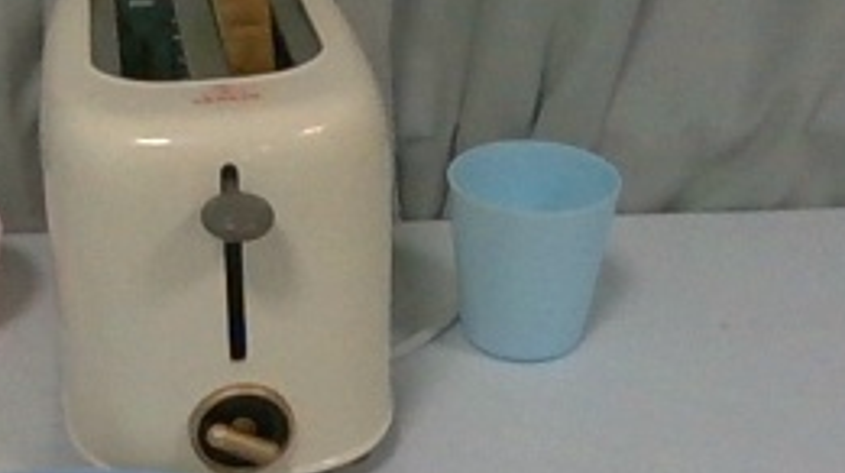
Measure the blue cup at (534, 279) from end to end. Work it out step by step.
Real size ≈ 10.5 cm
Edges: (534, 140), (534, 361)
Apparent size = 361 - 140 = 221 px
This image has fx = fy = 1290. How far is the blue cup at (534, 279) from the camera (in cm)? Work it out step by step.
Depth = focal length × real size / apparent size = 1290 × 10.5 / 221 = 61.3 cm
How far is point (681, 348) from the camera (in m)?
0.607
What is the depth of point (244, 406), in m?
0.481
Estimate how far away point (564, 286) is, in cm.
57.4
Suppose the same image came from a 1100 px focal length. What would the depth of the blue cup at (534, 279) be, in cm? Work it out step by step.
Depth = focal length × real size / apparent size = 1100 × 10.5 / 221 = 52.3 cm
